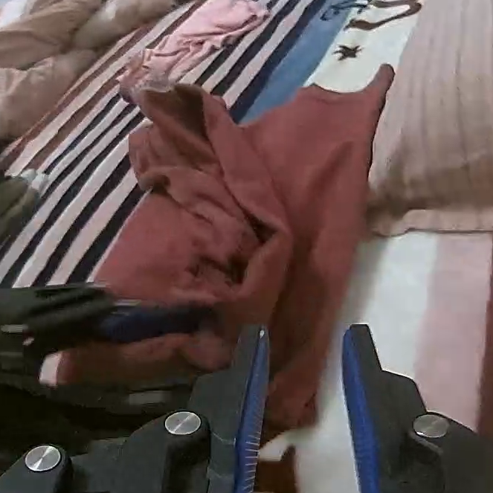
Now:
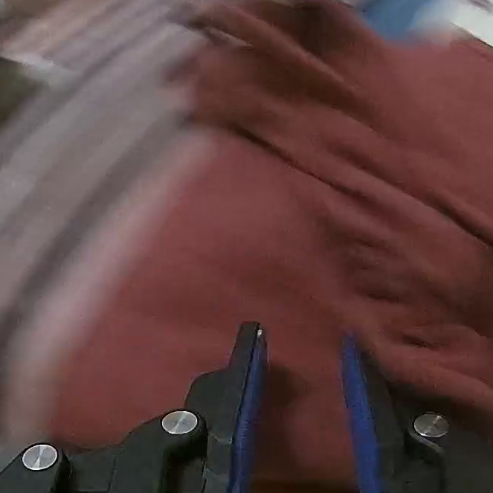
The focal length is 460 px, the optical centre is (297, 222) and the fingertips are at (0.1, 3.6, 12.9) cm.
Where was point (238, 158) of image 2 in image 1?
[157, 213]
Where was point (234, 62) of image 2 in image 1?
[155, 145]
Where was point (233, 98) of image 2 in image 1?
[154, 170]
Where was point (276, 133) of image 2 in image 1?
[172, 188]
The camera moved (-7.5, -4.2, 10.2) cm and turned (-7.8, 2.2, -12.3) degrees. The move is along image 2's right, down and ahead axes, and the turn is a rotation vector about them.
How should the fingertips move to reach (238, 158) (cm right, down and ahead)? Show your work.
Match in image 1: (157, 213)
Lens distortion: too large to triangulate
Depth ≈ 19.2 cm
Right of the camera = (x - centre x) * depth / focal length = (238 - 297) * 19.2 / 460 = -2.5 cm
Down from the camera = (y - centre y) * depth / focal length = (158 - 222) * 19.2 / 460 = -2.7 cm
Offset = (right, down, depth) - fingertips = (-2.5, -2.7, 19.2) - (0.1, 3.6, 12.9) = (-2.6, -6.3, 6.3) cm
Between the fingers? no
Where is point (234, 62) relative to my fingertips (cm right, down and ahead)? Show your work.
Match in image 1: (155, 145)
Lens distortion: too large to triangulate
Depth ≈ 20.7 cm
Right of the camera ≈ -3.0 cm
Down from the camera ≈ -7.5 cm
Offset = (right, down, depth) - fingertips = (-3.0, -7.5, 20.7) - (0.1, 3.6, 12.9) = (-3.1, -11.1, 7.8) cm
Between the fingers? no
